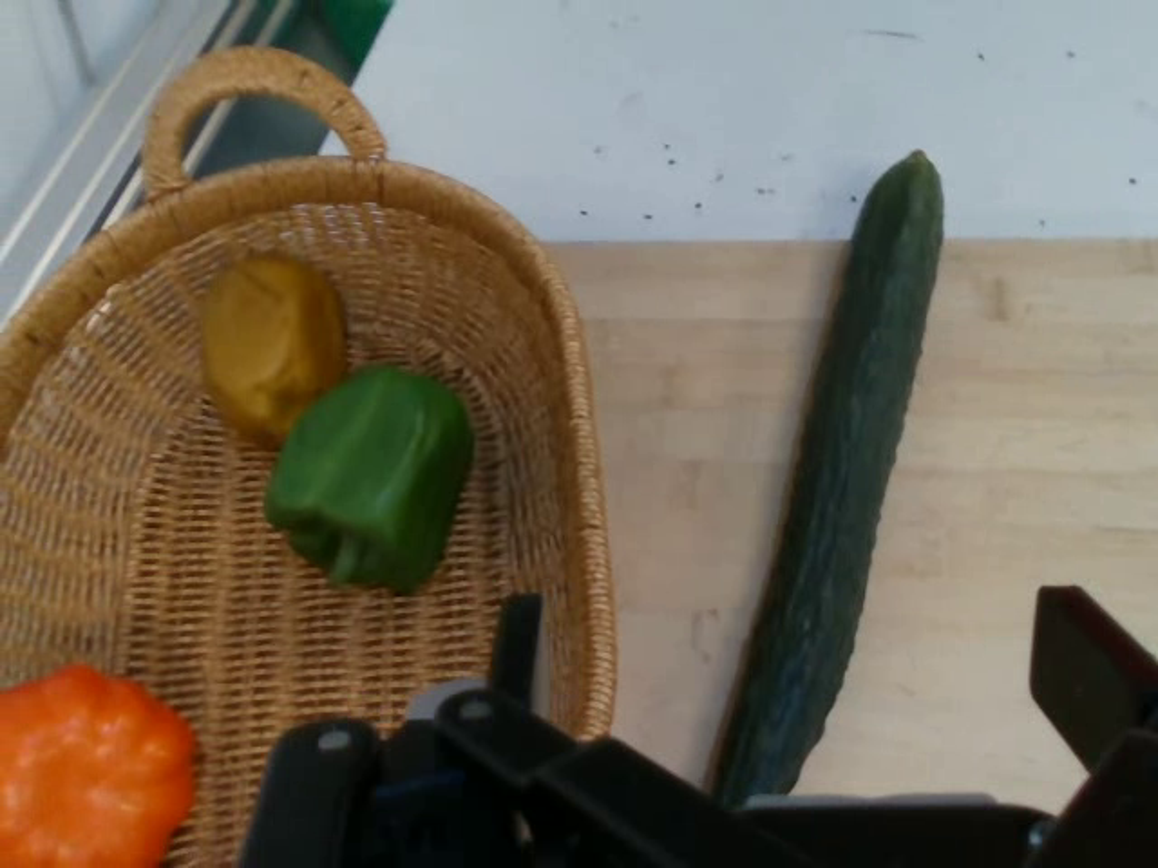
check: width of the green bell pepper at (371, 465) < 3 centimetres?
No.
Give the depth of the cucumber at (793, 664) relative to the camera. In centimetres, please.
Around 39.3 centimetres.
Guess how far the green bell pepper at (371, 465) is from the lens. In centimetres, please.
Around 41.8 centimetres.
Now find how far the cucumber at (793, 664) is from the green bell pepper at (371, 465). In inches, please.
Around 6.8 inches.
